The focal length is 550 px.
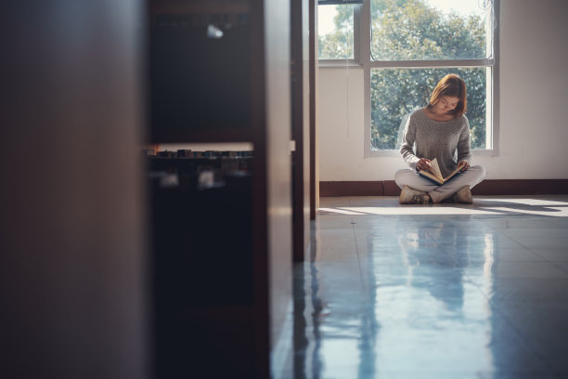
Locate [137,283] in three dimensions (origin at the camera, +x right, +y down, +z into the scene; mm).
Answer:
(-165, 106, 621)

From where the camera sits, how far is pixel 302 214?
2.07 meters

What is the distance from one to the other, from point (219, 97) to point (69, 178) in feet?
1.83

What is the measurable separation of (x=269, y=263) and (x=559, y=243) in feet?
6.15

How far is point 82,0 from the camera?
0.50 meters

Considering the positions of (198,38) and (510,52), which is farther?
(510,52)

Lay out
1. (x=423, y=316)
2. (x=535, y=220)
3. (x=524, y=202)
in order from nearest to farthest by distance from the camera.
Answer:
(x=423, y=316) < (x=535, y=220) < (x=524, y=202)

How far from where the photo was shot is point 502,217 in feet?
10.7

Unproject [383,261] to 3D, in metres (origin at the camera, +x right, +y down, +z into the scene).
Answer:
(0.37, 0.27, 2.04)

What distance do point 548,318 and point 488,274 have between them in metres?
0.48

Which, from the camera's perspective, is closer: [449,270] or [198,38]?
[198,38]

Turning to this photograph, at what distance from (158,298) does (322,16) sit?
4225 millimetres

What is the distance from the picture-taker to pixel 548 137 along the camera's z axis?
484cm

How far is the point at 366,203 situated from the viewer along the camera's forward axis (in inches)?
163

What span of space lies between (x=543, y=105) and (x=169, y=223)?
4552 mm

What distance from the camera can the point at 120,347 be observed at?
0.57m

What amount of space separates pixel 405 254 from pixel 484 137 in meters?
3.16

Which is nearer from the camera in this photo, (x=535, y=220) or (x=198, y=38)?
(x=198, y=38)

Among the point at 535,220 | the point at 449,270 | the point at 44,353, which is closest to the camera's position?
the point at 44,353

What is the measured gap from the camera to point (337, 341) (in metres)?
1.19

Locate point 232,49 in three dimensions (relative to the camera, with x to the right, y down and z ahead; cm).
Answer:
(-10, -27, 105)

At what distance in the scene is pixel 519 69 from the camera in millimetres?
4812

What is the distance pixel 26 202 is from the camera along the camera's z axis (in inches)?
17.4
